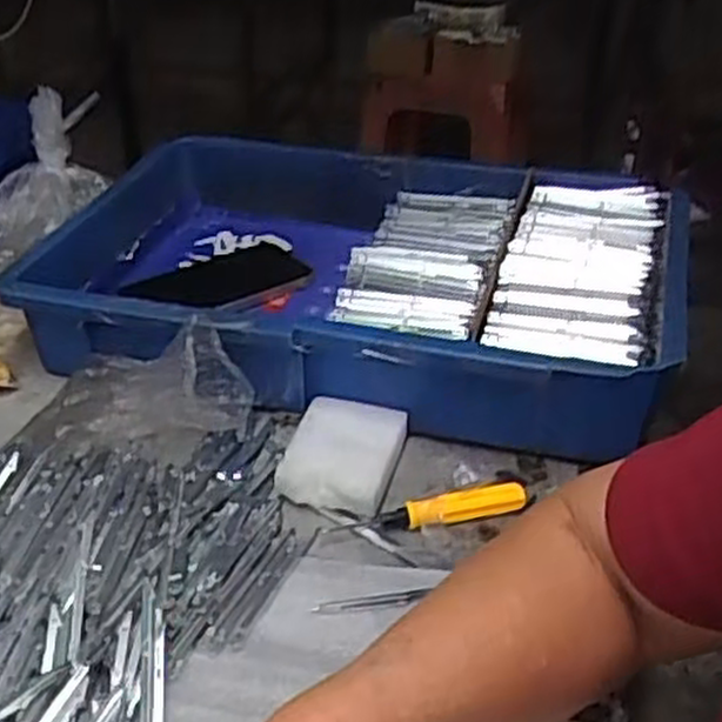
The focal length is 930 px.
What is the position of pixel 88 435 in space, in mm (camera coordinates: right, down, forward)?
(-158, 43, 534)

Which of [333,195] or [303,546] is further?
[333,195]

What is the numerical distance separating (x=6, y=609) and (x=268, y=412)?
0.703ft

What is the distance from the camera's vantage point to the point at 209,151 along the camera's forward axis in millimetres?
770

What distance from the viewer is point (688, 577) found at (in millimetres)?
313

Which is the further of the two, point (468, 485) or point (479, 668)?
point (468, 485)

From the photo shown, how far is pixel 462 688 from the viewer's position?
32.1 cm

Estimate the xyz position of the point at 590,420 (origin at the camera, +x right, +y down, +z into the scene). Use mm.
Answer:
(128, 33, 526)

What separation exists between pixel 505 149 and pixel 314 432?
48.57 inches

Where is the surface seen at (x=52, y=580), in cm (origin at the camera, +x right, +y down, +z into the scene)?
(-15.0, 10.7, 44.3)

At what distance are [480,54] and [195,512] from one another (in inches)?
47.73

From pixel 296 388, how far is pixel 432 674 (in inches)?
11.84

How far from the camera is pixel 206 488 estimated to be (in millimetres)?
515

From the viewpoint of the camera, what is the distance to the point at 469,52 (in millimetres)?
1516

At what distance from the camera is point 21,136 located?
859mm

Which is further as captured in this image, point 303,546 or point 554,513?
point 303,546

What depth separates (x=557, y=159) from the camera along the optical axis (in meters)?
1.816

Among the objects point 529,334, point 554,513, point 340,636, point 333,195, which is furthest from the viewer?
point 333,195

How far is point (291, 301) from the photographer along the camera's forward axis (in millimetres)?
703

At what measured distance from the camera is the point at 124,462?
0.520 m

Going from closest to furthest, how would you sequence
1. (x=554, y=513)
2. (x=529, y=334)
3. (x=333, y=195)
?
1. (x=554, y=513)
2. (x=529, y=334)
3. (x=333, y=195)

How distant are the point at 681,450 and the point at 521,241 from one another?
29.9cm

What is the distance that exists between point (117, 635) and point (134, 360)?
0.608 ft
